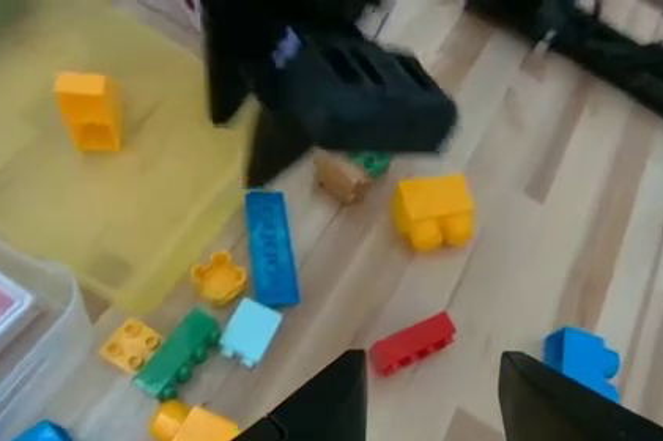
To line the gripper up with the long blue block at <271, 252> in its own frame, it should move 11 cm left and 6 cm down.
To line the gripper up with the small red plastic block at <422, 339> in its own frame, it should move 1 cm right and 11 cm down.
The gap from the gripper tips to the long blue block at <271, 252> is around 31 cm.
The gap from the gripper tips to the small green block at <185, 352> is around 27 cm.
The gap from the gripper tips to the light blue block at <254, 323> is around 29 cm.
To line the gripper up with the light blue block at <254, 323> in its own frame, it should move 11 cm left and 10 cm down.
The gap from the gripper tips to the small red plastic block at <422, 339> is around 28 cm.
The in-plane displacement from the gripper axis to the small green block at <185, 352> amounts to 15 cm left and 10 cm down.
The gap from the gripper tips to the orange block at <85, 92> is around 37 cm.
